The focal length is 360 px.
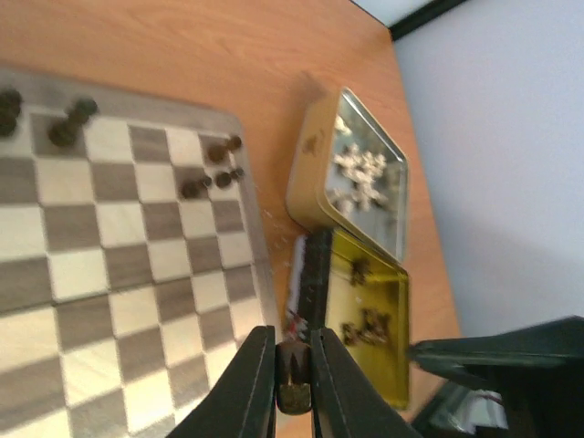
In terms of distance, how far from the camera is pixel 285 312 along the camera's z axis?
0.37 metres

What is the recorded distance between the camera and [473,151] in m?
0.74

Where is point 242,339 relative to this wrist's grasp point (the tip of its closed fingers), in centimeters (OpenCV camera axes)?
(-4.0, 6.5, 20.1)

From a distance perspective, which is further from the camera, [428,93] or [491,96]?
[428,93]

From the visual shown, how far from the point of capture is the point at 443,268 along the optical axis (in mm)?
725

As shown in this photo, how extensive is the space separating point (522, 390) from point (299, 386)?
0.16m

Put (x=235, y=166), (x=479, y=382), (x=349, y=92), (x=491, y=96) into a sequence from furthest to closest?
(x=491, y=96)
(x=349, y=92)
(x=235, y=166)
(x=479, y=382)

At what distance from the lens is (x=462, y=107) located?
2.463 ft

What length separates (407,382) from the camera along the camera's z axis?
43.1 centimetres

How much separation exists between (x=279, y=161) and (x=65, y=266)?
0.849 ft

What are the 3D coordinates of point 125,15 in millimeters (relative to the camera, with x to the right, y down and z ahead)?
(-143, -178, 307)

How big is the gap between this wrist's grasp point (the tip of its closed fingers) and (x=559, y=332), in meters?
0.13

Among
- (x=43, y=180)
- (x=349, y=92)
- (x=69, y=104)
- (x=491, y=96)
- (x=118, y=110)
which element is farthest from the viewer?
(x=491, y=96)

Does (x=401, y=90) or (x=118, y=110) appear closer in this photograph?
(x=118, y=110)

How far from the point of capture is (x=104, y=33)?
0.29m

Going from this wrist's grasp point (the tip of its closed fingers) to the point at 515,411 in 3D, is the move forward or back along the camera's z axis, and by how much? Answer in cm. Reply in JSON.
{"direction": "forward", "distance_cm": 8.6}

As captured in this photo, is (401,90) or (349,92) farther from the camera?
(401,90)

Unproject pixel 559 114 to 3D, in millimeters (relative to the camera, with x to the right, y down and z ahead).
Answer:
(492, -192, 641)

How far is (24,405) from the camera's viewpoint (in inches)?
7.32

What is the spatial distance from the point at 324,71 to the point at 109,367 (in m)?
0.48

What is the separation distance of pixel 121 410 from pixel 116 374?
0.072ft

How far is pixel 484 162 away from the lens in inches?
28.64

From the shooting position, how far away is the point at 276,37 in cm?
46.4

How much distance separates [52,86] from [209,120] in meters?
0.12

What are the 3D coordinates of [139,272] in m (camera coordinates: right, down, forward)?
(-0.103, 0.036, 0.245)

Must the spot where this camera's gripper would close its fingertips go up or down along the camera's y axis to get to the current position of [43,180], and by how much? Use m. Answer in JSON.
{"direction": "up", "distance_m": 0.059}

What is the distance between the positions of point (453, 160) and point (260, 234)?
592 millimetres
